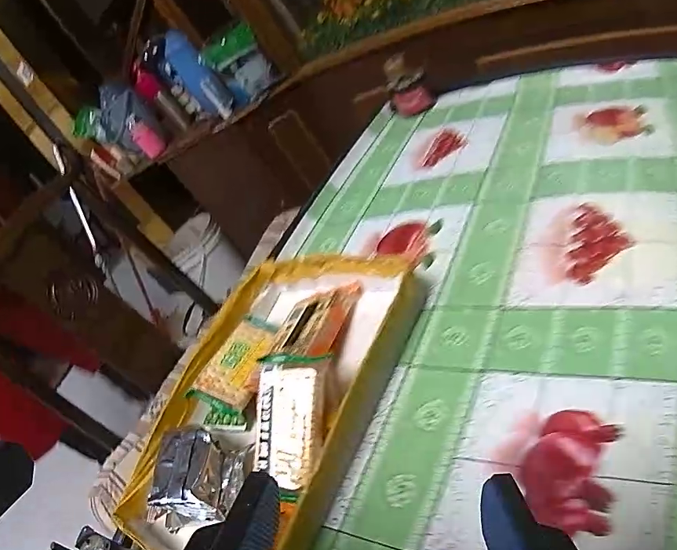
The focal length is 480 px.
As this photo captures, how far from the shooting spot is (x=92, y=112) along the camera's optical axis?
177.3 cm

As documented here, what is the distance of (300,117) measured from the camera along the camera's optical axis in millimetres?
1571

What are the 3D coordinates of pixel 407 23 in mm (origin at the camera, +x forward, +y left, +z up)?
(1271, -183, 747)

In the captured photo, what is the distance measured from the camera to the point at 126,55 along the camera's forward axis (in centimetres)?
188.6

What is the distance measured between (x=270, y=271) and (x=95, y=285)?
1.818 feet

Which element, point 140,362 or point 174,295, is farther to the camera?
point 174,295

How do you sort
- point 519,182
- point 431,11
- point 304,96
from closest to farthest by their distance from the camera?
point 519,182, point 431,11, point 304,96

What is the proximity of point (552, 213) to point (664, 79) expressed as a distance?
0.976ft

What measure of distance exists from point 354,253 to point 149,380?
59.9cm

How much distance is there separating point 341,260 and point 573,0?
1086mm

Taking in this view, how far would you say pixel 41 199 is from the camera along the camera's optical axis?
800mm

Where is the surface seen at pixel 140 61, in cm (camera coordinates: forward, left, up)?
(176.8, 82.9, 92.0)

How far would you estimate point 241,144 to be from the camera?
157.5 cm

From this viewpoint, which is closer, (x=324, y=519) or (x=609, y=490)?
(x=609, y=490)

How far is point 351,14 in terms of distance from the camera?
133.3 cm

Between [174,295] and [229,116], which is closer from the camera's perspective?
[229,116]

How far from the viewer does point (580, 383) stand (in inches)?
10.82

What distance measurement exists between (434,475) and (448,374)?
8.0 cm

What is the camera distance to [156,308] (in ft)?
8.01

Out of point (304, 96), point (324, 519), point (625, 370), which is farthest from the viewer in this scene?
point (304, 96)

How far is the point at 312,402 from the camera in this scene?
0.33 meters

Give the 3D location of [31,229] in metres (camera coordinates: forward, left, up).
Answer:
(0.784, 0.580, 0.111)

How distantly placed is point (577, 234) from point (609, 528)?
0.24m
